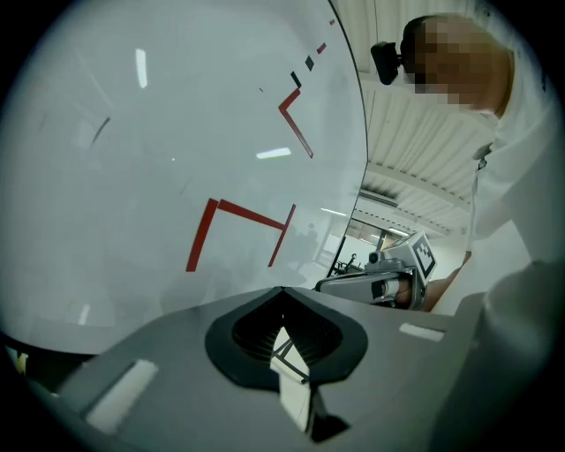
Operator: Camera-to-point [359, 131] range?
Robot: 47.4 centimetres
Operator: What depth does the camera see point [344, 113] at?
Robot: 30.2 centimetres
Operator: farther from camera: point [261, 271] or point [370, 294]?
Robot: point [261, 271]
